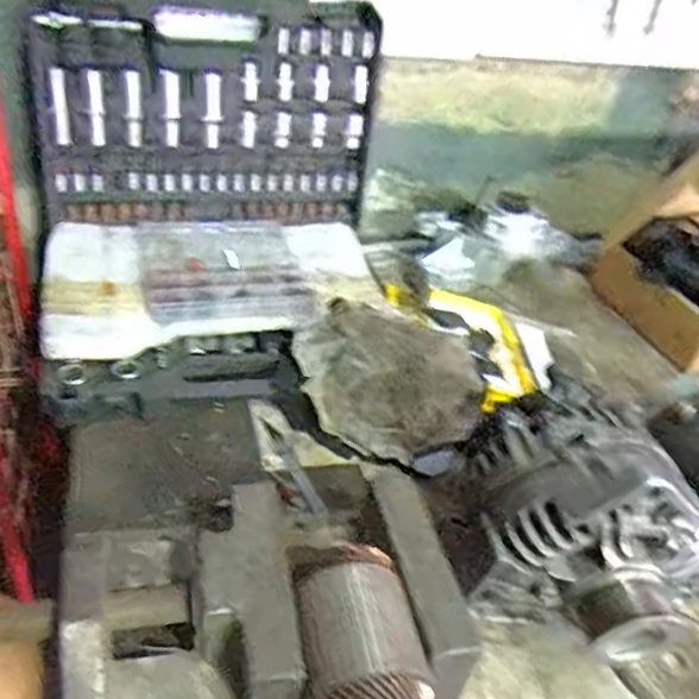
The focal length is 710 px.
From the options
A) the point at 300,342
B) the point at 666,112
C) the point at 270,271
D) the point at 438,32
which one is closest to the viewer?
the point at 300,342

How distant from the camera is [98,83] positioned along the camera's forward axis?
75.6cm

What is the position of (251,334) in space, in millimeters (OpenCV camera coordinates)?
(-100, -15, 716)

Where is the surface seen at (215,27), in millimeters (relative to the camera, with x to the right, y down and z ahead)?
(-147, -349, 779)

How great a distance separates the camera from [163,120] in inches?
30.44

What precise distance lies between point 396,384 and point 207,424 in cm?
18.2

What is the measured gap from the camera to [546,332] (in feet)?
2.94

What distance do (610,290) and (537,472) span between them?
49.0 cm

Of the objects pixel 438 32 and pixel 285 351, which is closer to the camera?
pixel 285 351

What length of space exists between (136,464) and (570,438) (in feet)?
1.19

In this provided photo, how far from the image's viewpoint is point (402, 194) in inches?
40.98

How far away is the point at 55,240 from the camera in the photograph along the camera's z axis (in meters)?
0.77

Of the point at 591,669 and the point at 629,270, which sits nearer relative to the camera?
the point at 591,669

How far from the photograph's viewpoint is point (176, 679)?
0.43 m

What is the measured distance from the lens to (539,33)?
903 mm

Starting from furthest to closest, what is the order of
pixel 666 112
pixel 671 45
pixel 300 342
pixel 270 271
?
pixel 666 112 → pixel 671 45 → pixel 270 271 → pixel 300 342

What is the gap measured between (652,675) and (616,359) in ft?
1.39

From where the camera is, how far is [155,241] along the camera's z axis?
80.8cm

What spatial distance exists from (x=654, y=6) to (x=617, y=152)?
22.4cm

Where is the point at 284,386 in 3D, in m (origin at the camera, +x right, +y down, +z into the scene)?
(-0.063, 0.036, 0.678)

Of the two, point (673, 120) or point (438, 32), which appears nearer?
point (438, 32)

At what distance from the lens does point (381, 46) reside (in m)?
0.83

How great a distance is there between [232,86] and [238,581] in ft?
1.88
